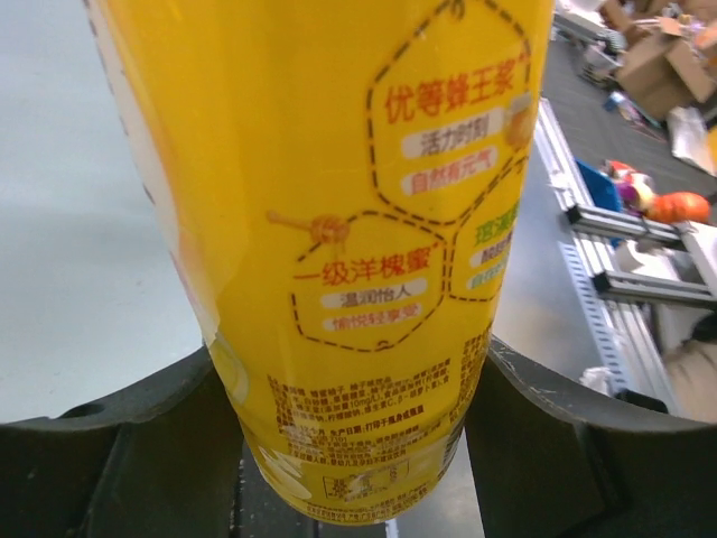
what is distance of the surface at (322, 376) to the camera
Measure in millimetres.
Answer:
About 75 mm
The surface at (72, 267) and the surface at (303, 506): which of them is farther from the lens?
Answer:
The surface at (72, 267)
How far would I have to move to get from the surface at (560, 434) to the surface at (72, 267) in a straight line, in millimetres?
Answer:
About 399 mm
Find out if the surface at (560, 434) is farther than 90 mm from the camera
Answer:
Nope
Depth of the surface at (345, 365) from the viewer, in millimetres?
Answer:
About 74 mm
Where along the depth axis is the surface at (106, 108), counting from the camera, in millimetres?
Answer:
About 444 mm
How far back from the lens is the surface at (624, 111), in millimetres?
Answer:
About 3285 mm
